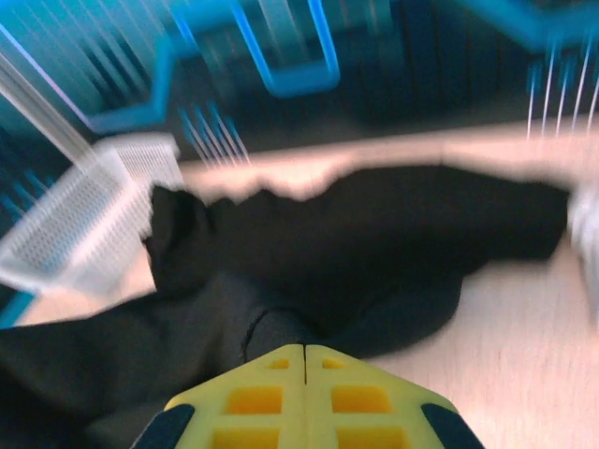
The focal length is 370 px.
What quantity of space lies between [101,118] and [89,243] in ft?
0.897

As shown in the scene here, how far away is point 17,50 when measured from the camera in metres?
0.699

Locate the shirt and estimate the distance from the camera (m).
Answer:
[374,234], 0.504 m

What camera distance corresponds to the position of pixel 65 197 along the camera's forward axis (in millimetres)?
759

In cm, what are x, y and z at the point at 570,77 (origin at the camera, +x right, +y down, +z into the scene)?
(35.4, -19.9, 47.6)

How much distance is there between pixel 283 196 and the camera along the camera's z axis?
24.89 inches

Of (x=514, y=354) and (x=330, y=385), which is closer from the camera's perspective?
(x=330, y=385)

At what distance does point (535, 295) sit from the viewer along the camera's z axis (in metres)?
0.394

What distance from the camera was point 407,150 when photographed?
0.614 metres

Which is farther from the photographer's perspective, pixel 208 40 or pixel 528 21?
pixel 208 40

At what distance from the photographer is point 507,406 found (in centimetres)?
34.0

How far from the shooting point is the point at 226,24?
1.804 ft

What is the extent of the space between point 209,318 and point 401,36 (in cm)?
44.1

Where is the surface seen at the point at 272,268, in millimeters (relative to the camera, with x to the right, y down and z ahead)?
(-41, 60, 541)

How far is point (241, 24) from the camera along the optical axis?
21.38 inches

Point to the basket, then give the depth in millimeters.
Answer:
[84, 224], 787 millimeters

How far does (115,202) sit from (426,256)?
70.5 centimetres

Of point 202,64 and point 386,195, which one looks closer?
point 386,195

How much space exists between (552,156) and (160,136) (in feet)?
2.337

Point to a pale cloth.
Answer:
(585, 229)
